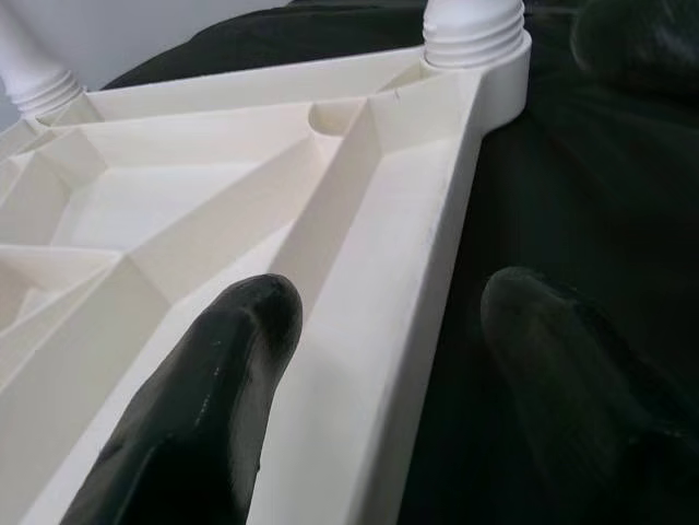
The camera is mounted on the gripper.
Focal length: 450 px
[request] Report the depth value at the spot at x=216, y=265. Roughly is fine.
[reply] 0.20m
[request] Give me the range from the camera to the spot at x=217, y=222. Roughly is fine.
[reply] 0.20m
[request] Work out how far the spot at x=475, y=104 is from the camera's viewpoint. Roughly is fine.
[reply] 0.21m
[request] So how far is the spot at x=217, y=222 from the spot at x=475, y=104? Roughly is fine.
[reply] 0.13m
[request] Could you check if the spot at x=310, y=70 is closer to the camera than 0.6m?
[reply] Yes
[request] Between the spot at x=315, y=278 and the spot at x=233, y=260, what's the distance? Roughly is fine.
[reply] 0.05m
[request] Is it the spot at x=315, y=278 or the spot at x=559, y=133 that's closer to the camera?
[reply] The spot at x=315, y=278
